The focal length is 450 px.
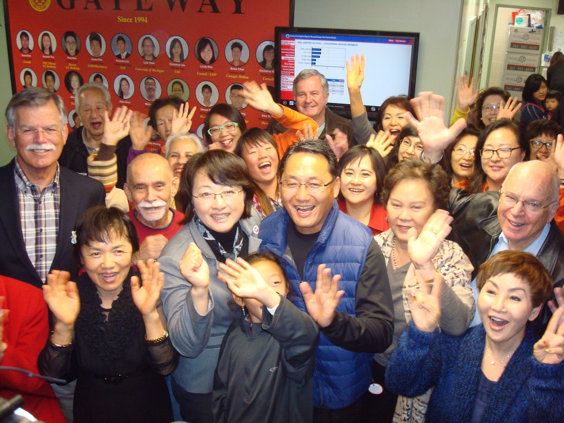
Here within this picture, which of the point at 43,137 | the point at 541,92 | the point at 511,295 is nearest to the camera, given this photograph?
the point at 511,295

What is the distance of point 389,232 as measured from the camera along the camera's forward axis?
7.31ft

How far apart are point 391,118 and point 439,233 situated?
2012 mm

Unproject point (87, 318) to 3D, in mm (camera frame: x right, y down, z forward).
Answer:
(-834, 458, 1909)

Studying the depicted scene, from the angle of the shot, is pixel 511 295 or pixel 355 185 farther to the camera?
pixel 355 185

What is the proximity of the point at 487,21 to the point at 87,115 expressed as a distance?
8176 mm

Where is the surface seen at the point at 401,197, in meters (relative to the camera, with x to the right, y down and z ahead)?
(0.56, -0.07, 2.09)

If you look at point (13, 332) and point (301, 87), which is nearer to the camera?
point (13, 332)

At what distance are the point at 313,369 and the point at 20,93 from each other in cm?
205

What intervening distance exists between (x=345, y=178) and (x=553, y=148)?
58.2 inches

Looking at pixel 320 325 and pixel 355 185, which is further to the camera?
pixel 355 185

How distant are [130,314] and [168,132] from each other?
2.37m

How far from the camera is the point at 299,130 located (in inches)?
137

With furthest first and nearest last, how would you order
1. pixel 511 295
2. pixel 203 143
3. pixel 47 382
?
pixel 203 143, pixel 47 382, pixel 511 295

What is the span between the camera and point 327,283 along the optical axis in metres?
1.66

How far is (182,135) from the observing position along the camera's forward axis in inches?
124

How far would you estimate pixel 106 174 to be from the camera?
2.90 meters

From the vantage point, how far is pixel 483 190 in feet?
8.93

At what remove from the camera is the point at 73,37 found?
5.52 meters

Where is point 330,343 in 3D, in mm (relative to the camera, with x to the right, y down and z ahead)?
(200, 547, 1841)

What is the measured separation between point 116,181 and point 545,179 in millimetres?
2514

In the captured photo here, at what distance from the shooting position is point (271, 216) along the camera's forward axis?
2.10 m

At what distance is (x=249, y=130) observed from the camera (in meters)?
3.01
